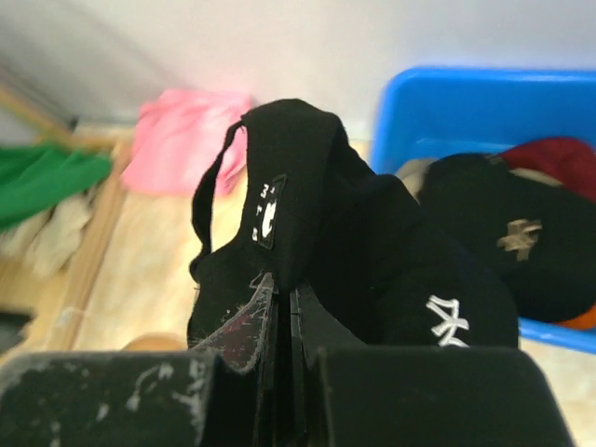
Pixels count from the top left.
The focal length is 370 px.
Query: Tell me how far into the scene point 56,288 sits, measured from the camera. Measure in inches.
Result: 26.3 in.
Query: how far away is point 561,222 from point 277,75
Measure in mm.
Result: 426 mm.
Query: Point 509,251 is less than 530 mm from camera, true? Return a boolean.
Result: True
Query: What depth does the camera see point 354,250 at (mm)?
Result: 171 mm.
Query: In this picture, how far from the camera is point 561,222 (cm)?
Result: 40.8 cm.
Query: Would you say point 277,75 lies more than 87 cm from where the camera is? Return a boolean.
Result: False
